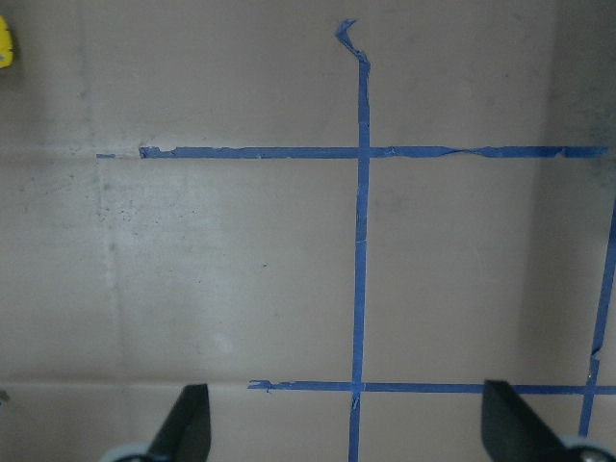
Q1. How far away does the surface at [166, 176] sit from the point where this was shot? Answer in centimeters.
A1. 42.3 cm

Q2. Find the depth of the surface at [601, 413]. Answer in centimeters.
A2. 46.3 cm

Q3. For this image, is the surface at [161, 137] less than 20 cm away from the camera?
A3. No

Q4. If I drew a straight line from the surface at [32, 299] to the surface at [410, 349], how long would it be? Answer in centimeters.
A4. 39.2 cm

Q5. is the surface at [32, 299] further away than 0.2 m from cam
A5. Yes

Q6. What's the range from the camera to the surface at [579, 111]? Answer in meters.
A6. 0.396 m

